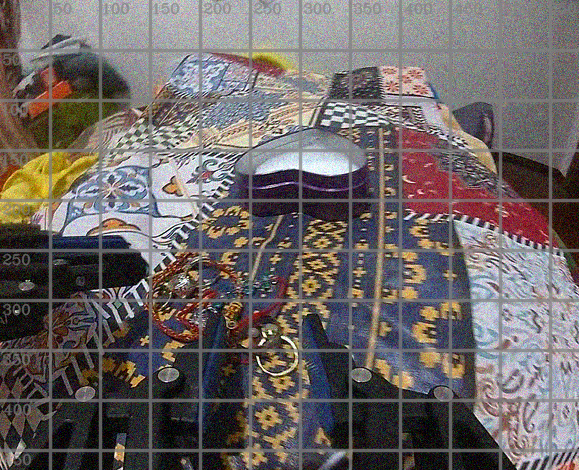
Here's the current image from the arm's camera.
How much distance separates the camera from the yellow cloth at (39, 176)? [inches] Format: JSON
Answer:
{"value_in": 17.8}
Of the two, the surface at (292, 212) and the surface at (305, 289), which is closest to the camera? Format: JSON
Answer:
{"value": "surface at (305, 289)"}
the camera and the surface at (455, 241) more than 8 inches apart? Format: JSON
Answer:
{"value": false}
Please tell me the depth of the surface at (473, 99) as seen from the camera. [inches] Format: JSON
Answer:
{"value_in": 45.7}
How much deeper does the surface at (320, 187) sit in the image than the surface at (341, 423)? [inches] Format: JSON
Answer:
{"value_in": 4.6}
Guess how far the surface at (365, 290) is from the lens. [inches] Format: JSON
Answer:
{"value_in": 5.5}
